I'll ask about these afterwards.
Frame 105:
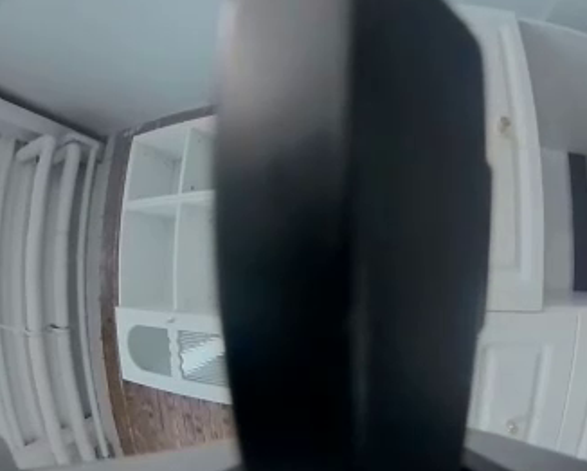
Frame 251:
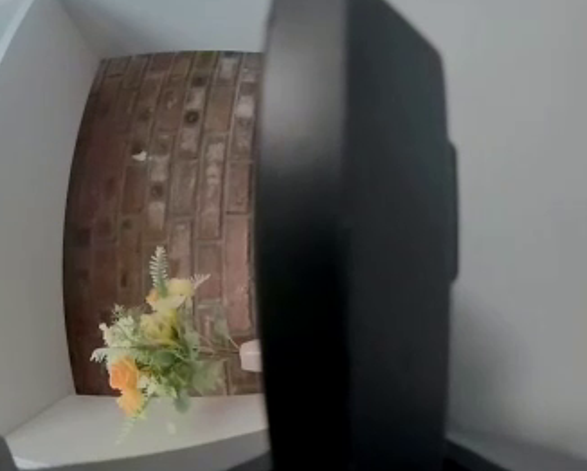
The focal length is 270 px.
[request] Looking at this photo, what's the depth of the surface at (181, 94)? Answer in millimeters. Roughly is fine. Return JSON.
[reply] {"answer_mm": 650}
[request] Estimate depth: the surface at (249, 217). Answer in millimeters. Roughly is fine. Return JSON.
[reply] {"answer_mm": 611}
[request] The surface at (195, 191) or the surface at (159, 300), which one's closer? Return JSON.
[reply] {"answer": "surface at (159, 300)"}
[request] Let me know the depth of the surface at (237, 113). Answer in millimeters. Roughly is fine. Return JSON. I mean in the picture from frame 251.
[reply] {"answer_mm": 649}
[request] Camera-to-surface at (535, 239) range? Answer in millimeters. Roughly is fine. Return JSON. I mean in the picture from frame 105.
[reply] {"answer_mm": 303}
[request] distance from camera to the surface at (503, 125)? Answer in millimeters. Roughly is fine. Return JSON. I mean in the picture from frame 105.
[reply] {"answer_mm": 340}
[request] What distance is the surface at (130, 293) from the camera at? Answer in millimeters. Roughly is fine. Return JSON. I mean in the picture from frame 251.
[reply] {"answer_mm": 572}
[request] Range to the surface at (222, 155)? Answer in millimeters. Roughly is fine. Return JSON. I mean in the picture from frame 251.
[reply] {"answer_mm": 629}
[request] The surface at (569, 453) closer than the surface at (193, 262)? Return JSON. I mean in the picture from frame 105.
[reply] {"answer": true}
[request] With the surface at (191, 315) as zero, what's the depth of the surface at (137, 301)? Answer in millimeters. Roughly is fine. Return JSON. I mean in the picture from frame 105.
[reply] {"answer_mm": 198}
